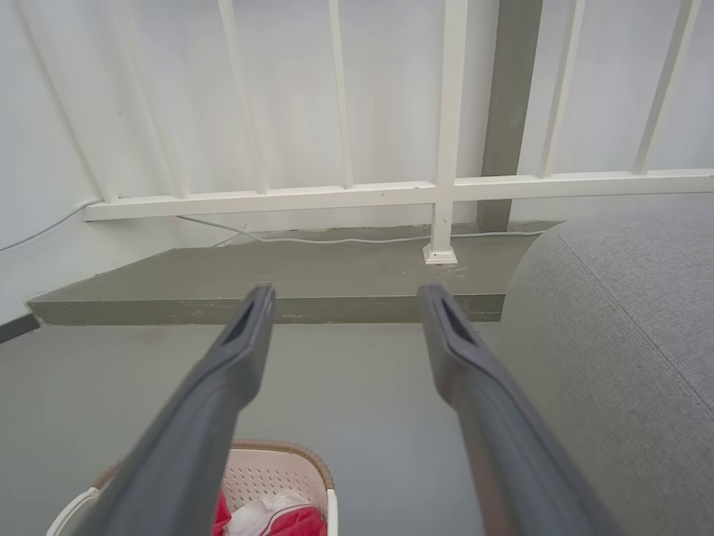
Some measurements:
How far do you reckon pixel column 642, row 143 is from pixel column 446, row 53, in meters? No need to be exact.
Answer: About 0.43 m.
Quick one: depth of pixel column 446, row 53, in meters? No need to be exact.
Answer: Roughly 0.64 m.
How far from the camera would you say pixel column 642, row 143 is, in meters? No need to be exact.
Answer: Somewhere near 0.73 m.
From the camera, how far is pixel column 324, row 310, in meters? No need to be exact.
Answer: 0.79 m.
Which is closer: pixel column 358, row 244, pixel column 682, row 508?
Answer: Looks like pixel column 682, row 508.
What depth would a depth sensor at the camera report for pixel column 82, row 392, in meters? No need to be exact.
Answer: 0.68 m.
What's the distance from my viewpoint to pixel column 226, row 27, in meters? No need to be exact.
Answer: 0.62 m, roughly.
